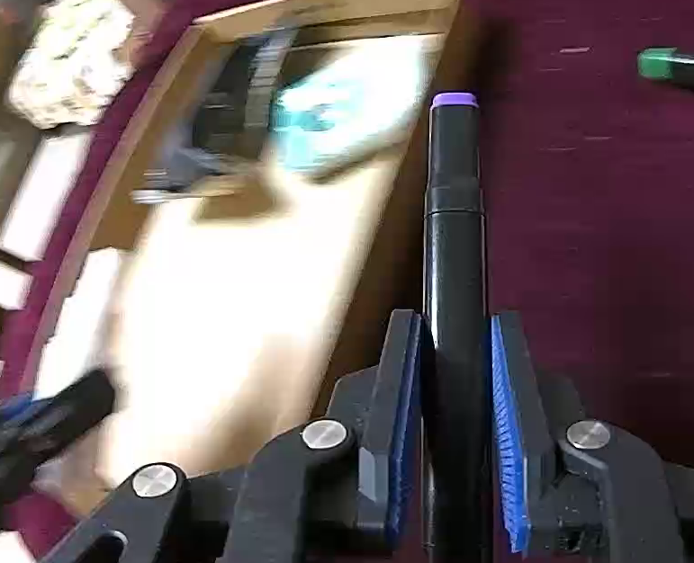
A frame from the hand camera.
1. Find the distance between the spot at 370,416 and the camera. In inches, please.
I'd say 3.5 inches.
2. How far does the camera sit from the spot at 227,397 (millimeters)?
About 252 millimeters.
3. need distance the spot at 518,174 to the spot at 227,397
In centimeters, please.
16.3 centimeters
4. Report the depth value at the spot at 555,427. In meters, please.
0.082 meters from the camera.
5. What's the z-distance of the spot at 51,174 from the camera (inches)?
Roughly 97.8 inches from the viewpoint.
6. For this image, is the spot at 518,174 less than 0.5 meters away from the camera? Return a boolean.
True
